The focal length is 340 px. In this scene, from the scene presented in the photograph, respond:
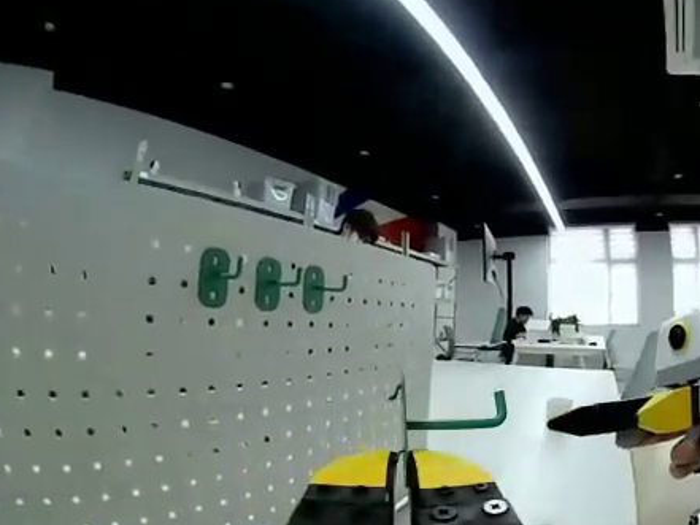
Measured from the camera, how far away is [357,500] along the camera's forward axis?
0.068m

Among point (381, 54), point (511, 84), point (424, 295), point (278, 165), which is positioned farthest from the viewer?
point (278, 165)

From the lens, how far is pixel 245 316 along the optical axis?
0.262m

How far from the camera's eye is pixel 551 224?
489.6cm

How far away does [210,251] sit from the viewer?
0.242 meters

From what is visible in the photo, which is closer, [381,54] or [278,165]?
[381,54]

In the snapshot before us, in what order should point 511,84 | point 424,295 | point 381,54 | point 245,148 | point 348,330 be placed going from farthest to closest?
1. point 245,148
2. point 511,84
3. point 381,54
4. point 424,295
5. point 348,330

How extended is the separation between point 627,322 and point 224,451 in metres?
5.946

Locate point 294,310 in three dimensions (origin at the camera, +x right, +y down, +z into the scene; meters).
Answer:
(-0.051, 0.042, 0.300)

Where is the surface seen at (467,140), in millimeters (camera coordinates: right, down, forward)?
(1170, -1288, 3159)

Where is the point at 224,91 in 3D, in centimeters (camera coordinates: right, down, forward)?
(-104.8, -138.8, 233.6)

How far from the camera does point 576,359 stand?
10.125 feet

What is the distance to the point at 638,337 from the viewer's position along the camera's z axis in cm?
379.8

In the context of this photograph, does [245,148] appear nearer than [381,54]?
No

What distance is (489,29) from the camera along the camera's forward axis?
1755 millimetres

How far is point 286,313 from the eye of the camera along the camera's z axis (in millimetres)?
293

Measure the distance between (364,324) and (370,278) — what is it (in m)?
0.053

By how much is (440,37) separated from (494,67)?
80.9 cm

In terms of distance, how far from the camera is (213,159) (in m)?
2.790

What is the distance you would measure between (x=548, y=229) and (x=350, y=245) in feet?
19.160

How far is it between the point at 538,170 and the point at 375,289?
3.560m

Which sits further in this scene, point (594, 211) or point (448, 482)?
point (594, 211)

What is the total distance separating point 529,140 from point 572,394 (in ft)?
9.456
